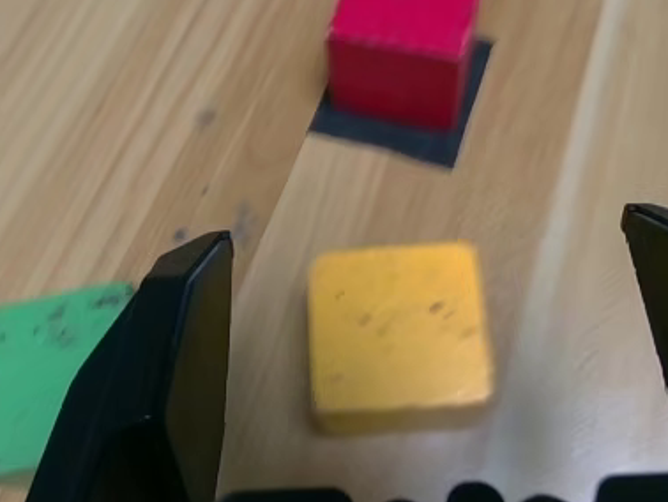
Input: depth from camera for the yellow block at pixel 402,329
Give it in inches. No need to be exact.
Output: That's 7 inches.
Input: If I'm looking through this camera, how far away is the surface at 121,18, in inches? No need to be exact.
Output: I'd estimate 10 inches.
Input: The green block at pixel 34,375 is how far from the camera, in inches? No need to be exact.
Output: The depth is 6 inches.
Input: Nearer to camera: the surface at 265,78, or the surface at 357,421?
Output: The surface at 357,421, I think.
Input: Okay, the surface at 202,462 versus the surface at 299,211: which one's closer to the camera?
Output: The surface at 202,462, it seems.
Input: Is the surface at 412,274 in excess of 20 inches from the lens? Answer yes or no.
Output: No
Input: Quick one: depth of the surface at 23,96, in inches? No need to be exact.
Output: It's about 10 inches away.
